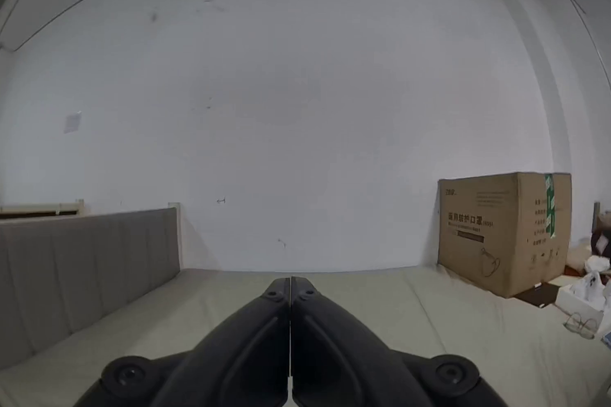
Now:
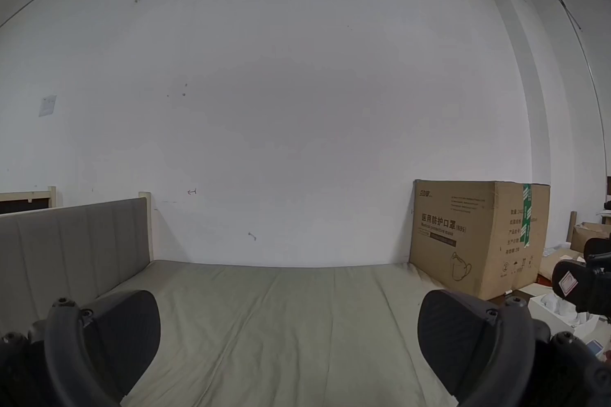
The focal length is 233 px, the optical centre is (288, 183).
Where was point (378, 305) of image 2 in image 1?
[410, 303]
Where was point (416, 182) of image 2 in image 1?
[440, 181]
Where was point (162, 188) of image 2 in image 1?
[190, 199]
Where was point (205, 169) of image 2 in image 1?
[233, 178]
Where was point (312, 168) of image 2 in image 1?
[339, 173]
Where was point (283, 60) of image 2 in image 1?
[304, 70]
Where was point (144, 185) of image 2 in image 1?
[171, 196]
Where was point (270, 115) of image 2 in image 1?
[295, 123]
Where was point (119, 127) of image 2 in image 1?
[147, 141]
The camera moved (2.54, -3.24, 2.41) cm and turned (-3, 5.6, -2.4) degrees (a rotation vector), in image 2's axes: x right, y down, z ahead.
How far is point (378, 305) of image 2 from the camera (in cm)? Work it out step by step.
In image 1: (410, 303)
Lens distortion: too large to triangulate
Depth ~ 75.8 cm
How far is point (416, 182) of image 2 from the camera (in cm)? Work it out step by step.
In image 1: (440, 181)
Lens distortion: too large to triangulate
Depth ~ 124.3 cm
